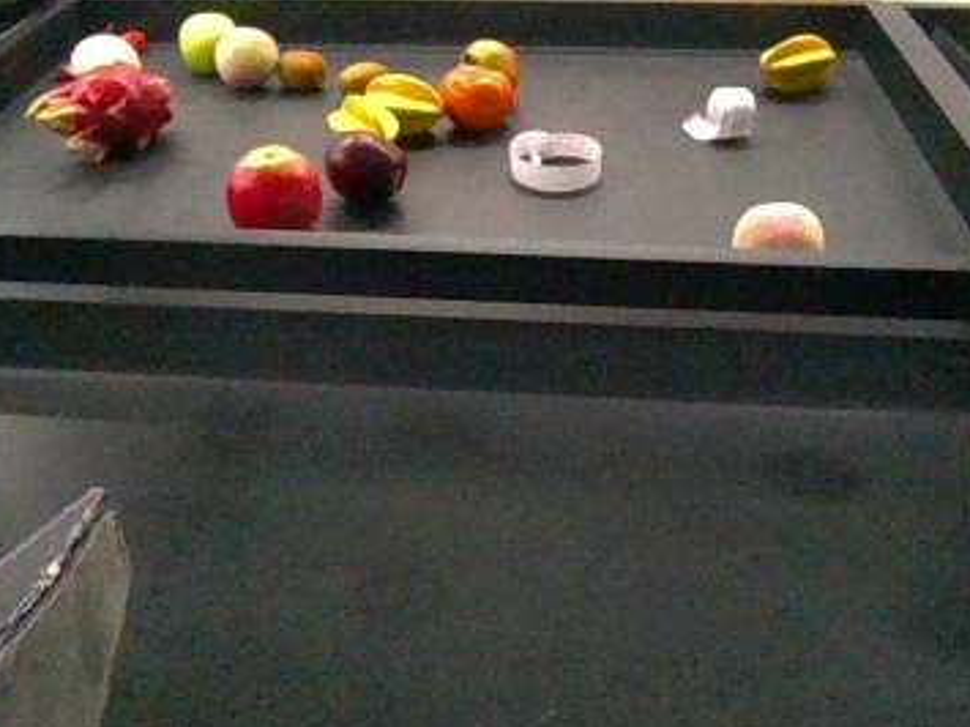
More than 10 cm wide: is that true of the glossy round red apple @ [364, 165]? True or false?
false
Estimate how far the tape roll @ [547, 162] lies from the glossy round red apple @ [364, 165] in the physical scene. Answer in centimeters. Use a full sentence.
The distance separating the glossy round red apple @ [364, 165] and the tape roll @ [547, 162] is roughly 20.0 cm.
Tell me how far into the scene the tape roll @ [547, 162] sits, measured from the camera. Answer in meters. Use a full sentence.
The z-distance from the camera to the tape roll @ [547, 162] is 1.153 m.
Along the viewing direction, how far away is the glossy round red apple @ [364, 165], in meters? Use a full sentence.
The range from the camera to the glossy round red apple @ [364, 165] is 1.084 m.
